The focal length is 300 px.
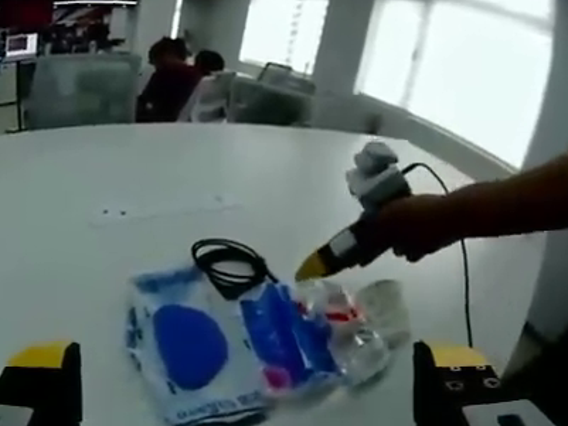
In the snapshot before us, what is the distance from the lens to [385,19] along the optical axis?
7.791 feet

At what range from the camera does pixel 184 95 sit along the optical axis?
5.090 ft

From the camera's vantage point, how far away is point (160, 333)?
0.980 ft

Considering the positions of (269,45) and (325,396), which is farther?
(269,45)

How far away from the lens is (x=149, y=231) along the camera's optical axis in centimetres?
46.4

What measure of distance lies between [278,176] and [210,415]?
0.618 meters

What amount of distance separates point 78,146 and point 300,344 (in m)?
0.784

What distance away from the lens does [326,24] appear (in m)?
2.949

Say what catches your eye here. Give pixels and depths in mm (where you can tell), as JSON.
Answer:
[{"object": "crushed clear bottle", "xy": [346, 334]}, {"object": "coiled black cable", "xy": [230, 265]}, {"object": "white wrapper", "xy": [388, 302], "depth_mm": 381}, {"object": "blue pack", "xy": [279, 334], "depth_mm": 322}, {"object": "thin printed strip", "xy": [152, 210], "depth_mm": 519}, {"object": "blue-and-white packet", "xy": [180, 348], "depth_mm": 289}]

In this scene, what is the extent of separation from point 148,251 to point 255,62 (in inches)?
172.35

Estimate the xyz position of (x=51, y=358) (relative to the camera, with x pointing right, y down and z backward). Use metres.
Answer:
(-0.076, 0.050, -0.069)

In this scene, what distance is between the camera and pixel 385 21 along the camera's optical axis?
7.835 feet

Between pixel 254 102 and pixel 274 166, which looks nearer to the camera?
pixel 274 166

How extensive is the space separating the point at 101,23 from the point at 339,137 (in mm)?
5892

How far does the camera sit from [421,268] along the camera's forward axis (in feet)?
1.787

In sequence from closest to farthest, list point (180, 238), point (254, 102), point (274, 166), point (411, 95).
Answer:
point (180, 238) → point (274, 166) → point (254, 102) → point (411, 95)

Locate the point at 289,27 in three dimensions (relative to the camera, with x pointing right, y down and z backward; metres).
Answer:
(0.120, -2.466, -3.468)

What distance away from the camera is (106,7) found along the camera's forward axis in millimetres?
4161
